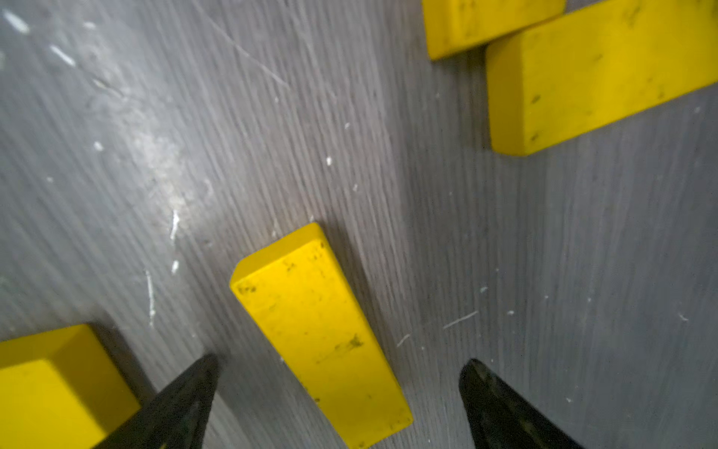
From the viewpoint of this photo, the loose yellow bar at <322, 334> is 3.0 in away.
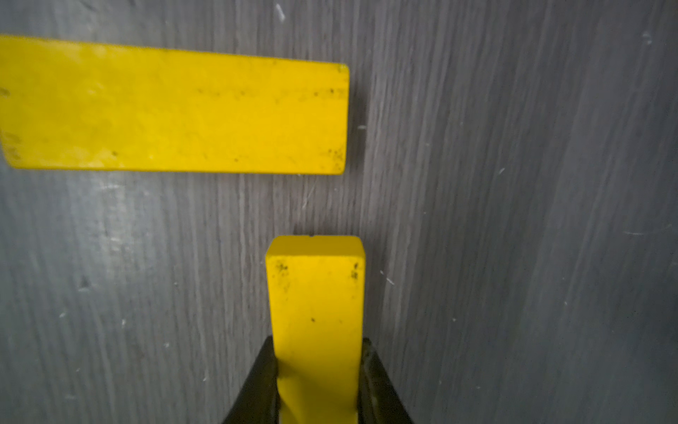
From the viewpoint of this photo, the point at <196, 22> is 2.9 in away.
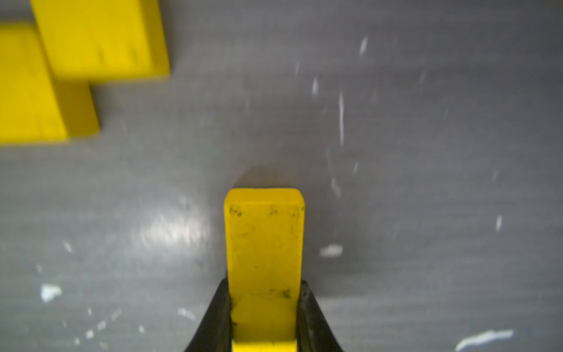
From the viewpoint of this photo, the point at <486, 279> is 4.0 in away.
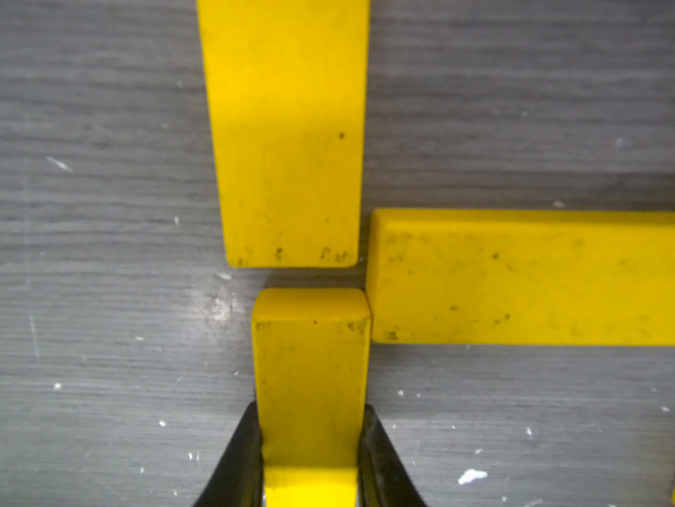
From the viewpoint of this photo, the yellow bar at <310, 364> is 2.8 in away.
